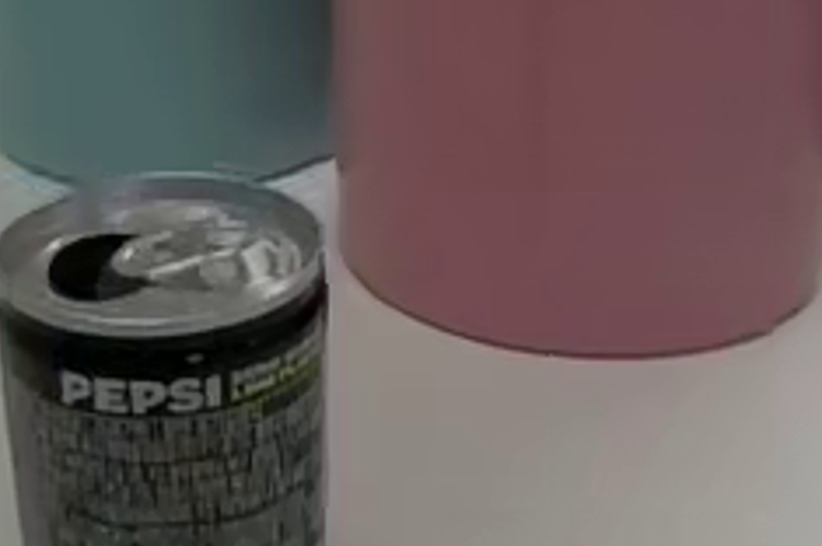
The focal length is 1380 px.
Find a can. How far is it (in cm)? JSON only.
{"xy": [162, 390], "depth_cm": 19.8}
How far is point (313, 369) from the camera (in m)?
0.213
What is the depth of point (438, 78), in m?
0.358
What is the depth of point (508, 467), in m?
0.333
